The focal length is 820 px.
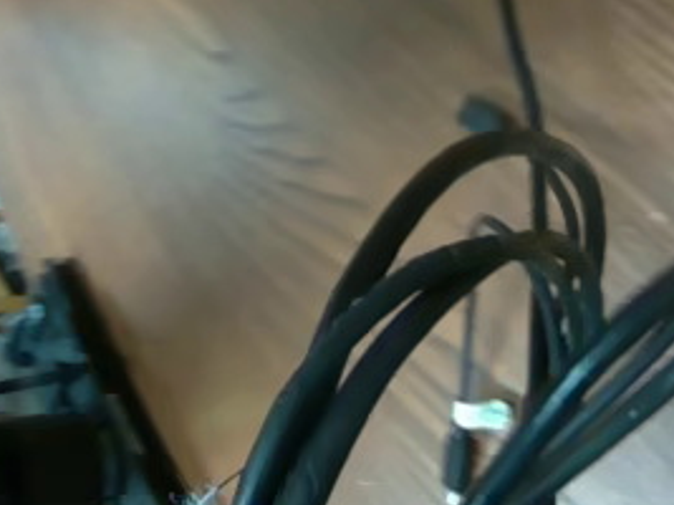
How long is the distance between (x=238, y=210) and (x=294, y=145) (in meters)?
0.053

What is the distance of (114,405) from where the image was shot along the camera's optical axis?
480 mm

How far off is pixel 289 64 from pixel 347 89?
4.5 cm

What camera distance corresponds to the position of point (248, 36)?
43.4 centimetres

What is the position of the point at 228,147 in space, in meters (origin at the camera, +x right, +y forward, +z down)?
(-0.060, 0.444, -0.057)

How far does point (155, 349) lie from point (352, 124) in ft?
0.650

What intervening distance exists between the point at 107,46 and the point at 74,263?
15.1 cm

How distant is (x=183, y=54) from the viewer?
1.570ft

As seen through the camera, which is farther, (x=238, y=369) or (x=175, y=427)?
(x=175, y=427)

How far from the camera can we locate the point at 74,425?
453mm

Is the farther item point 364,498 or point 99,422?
point 99,422

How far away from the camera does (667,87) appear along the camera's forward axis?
0.277 m

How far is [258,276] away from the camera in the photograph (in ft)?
1.386

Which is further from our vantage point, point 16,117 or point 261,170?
point 16,117

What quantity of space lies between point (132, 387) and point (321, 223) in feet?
0.619

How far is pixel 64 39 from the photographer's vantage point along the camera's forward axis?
0.587 metres

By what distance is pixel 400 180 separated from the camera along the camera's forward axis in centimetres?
35.7

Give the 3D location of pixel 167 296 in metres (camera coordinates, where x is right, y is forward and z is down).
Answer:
(-0.101, 0.481, 0.026)

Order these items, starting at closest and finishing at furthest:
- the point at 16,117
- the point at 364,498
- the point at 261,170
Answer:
the point at 364,498 < the point at 261,170 < the point at 16,117

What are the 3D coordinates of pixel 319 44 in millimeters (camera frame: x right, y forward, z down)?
(-9, 395, -100)

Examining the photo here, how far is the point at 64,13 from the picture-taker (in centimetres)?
58.8

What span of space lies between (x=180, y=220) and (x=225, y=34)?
0.109 m

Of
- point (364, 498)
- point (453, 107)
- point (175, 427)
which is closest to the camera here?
point (453, 107)
